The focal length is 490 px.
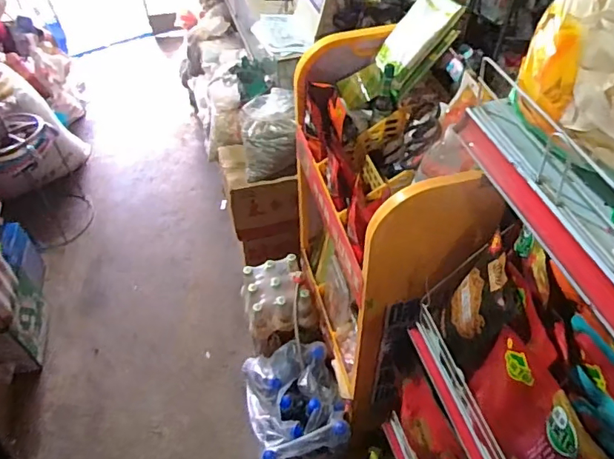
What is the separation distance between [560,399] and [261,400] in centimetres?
96.6

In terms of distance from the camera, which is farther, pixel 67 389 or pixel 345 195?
pixel 67 389

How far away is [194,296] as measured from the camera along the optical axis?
6.636ft

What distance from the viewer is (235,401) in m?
1.727

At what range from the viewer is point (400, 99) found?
1018mm

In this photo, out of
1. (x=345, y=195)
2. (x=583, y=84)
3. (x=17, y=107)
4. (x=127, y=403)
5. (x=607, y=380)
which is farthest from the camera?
(x=17, y=107)

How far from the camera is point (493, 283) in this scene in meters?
0.642

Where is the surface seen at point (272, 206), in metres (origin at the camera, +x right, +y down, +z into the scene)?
(-0.127, -0.086, 1.825)

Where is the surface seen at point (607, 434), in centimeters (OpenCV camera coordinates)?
(30.9, 21.0, 50.7)

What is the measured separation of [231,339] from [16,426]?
740 mm

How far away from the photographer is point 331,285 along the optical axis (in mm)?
1319

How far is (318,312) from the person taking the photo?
55.62 inches

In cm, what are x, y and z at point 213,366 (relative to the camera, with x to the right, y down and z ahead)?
(-33.7, 49.5, 177.6)

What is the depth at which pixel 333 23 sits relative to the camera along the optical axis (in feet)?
4.923

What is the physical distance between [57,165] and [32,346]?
941mm

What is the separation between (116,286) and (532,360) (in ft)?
6.180

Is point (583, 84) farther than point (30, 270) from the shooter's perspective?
No

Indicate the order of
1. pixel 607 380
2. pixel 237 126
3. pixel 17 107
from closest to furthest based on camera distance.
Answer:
pixel 607 380 → pixel 237 126 → pixel 17 107

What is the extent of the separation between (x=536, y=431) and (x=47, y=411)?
5.196 ft

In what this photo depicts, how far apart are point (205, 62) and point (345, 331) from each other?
1670 millimetres

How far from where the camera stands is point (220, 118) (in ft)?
5.927

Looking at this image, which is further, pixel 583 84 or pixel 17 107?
pixel 17 107

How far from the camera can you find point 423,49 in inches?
37.28
